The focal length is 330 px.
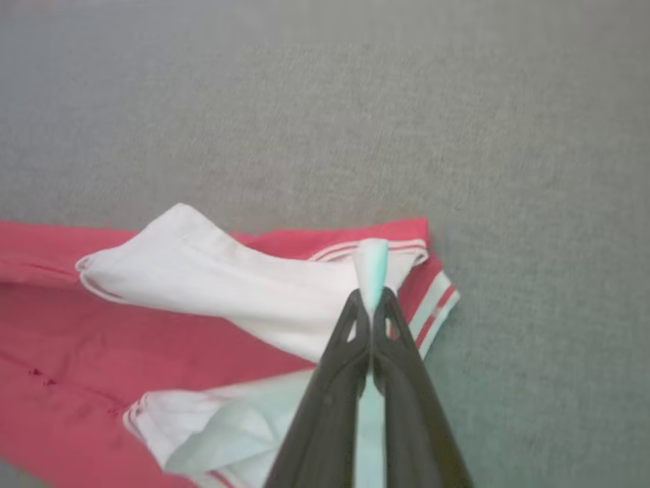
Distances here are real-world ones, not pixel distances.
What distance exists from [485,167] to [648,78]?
0.122 m

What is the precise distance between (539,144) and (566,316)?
0.336 ft

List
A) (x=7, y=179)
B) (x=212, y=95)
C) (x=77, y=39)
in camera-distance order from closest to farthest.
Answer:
1. (x=212, y=95)
2. (x=7, y=179)
3. (x=77, y=39)

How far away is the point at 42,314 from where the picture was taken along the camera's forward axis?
24.9 cm

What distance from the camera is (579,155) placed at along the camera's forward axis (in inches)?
7.05

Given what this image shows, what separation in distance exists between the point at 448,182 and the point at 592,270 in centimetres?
9.1

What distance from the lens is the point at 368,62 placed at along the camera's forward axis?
0.245m

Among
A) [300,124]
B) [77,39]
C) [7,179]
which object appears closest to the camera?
[300,124]

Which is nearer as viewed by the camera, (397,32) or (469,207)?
(469,207)

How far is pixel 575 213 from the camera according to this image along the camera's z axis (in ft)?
0.555

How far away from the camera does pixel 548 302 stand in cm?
15.9

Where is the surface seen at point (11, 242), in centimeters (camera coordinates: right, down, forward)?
(-23.1, -0.1, 26.8)

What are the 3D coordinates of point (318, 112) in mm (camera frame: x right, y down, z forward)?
(-4, -89, 237)

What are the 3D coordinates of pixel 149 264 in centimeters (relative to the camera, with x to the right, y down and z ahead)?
(-7.0, 0.9, 14.2)

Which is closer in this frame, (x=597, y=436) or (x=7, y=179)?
(x=597, y=436)

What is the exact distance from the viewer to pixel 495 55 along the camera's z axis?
220mm

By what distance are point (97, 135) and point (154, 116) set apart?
5.4 centimetres

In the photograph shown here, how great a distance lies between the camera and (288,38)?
277mm

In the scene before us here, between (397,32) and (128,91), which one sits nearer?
(397,32)

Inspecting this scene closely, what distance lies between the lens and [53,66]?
359mm

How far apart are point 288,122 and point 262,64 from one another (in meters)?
0.065

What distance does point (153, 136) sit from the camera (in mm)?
273

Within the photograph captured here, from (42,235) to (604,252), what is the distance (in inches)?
14.60
